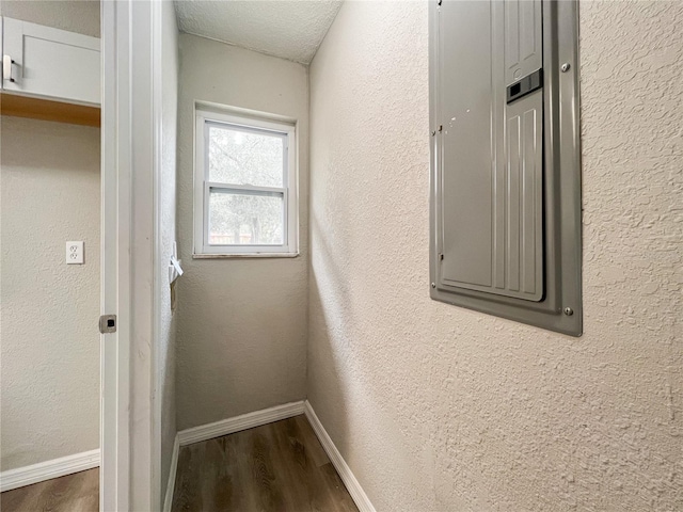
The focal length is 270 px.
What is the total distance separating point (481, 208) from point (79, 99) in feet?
5.79

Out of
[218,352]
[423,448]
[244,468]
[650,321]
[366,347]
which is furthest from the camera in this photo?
[218,352]

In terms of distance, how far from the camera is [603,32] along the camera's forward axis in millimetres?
472

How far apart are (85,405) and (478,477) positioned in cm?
192

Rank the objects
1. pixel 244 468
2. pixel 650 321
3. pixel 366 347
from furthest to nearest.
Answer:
pixel 244 468 → pixel 366 347 → pixel 650 321

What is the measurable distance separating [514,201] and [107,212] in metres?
1.17

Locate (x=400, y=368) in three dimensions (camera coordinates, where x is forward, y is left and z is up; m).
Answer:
(0.99, -0.21, -0.41)

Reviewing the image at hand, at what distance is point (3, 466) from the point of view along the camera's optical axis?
1.35 m

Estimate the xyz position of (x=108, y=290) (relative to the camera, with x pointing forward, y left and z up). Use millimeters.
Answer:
(889, 760, -113)

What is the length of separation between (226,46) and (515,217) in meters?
2.03

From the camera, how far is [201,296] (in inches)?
66.5

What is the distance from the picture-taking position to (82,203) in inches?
56.4

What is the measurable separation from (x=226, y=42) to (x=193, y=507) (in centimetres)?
256

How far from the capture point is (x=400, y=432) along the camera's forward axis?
99cm

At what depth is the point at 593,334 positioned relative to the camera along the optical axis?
48 centimetres

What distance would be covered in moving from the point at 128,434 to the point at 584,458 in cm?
123

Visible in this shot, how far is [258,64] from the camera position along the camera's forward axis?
1.81 metres

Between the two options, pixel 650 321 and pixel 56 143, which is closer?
pixel 650 321

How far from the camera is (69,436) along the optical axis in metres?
1.46

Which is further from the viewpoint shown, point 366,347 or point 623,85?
point 366,347

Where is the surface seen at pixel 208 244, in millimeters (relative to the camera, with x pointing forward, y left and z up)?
(1763, 859, 72)

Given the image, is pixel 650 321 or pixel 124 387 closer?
pixel 650 321

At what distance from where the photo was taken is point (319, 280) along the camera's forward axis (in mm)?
1734
